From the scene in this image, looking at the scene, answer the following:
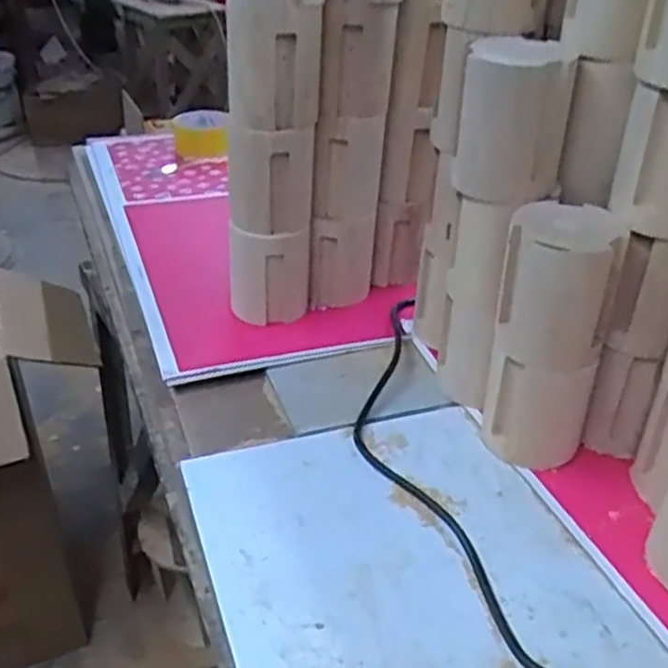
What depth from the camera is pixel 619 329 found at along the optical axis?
564 millimetres

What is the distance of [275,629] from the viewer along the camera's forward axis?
0.463 m

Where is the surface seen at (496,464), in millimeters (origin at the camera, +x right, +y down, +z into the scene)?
(133, 107, 602)

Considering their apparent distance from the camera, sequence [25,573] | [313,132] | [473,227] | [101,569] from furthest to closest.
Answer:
[101,569] > [25,573] > [313,132] > [473,227]

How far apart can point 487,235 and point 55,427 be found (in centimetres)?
136.1

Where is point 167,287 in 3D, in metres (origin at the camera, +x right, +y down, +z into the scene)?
(-0.246, -0.069, 1.094)

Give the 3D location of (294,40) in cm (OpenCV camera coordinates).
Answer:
(-3.5, -26.1, 66.0)

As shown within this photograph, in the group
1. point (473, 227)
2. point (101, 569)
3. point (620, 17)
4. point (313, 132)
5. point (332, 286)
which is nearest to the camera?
point (620, 17)

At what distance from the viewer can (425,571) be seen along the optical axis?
1.665 ft

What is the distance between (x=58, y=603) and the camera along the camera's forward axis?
1125 mm

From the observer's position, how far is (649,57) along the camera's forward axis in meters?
0.491

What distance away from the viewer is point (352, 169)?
0.753m

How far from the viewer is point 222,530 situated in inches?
20.78

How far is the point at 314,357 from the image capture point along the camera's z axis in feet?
2.376

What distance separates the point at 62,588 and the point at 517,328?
86.4cm

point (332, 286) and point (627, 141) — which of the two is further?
point (332, 286)

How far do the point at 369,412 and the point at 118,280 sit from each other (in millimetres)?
373

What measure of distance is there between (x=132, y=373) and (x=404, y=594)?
0.403 meters

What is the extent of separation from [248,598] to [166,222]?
72.3 centimetres

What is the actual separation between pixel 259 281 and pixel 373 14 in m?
0.272

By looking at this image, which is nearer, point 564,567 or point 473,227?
point 564,567

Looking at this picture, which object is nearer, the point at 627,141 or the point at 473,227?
the point at 627,141

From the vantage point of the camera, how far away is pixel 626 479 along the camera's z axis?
601 mm
